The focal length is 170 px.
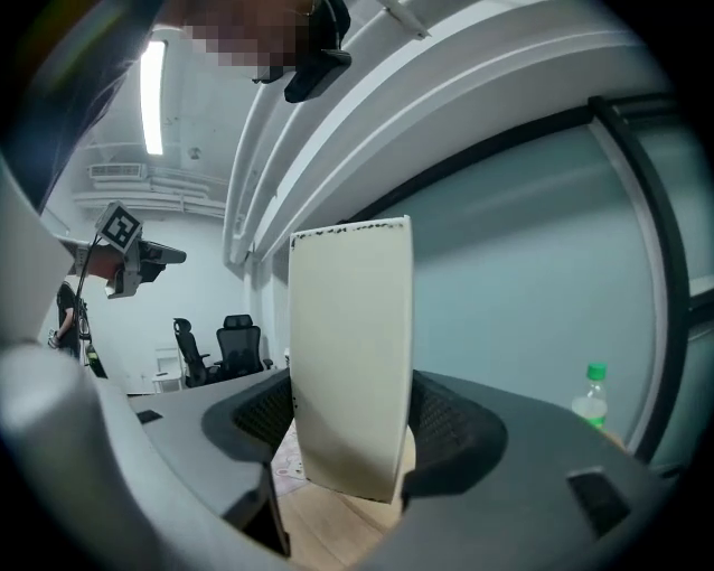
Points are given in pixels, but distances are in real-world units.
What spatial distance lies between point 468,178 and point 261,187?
4.146ft

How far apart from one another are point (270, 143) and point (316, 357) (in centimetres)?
237.3

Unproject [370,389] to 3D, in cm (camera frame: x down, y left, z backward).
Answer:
(4.6, -0.6, -6.8)

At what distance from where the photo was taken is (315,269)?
0.080 meters

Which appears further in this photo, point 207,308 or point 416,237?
point 207,308

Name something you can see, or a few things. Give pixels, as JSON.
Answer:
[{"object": "bottle", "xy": [589, 408]}]

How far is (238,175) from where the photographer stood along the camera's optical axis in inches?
32.21

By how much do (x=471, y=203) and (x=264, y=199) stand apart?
1.331 metres

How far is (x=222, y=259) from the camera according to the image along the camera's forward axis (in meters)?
2.040

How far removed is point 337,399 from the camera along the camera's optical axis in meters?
0.072

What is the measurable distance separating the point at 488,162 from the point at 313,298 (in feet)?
3.361

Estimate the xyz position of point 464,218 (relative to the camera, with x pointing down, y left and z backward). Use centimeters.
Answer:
(-32.1, -51.8, -70.7)

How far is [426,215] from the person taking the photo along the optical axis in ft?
2.804

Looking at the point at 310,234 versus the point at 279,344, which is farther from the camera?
the point at 279,344

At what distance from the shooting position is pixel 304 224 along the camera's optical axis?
1.212 metres

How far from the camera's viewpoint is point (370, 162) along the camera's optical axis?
0.709 metres

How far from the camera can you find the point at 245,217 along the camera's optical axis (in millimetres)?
2220

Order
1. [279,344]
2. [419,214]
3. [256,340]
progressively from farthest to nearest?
[256,340] > [279,344] > [419,214]
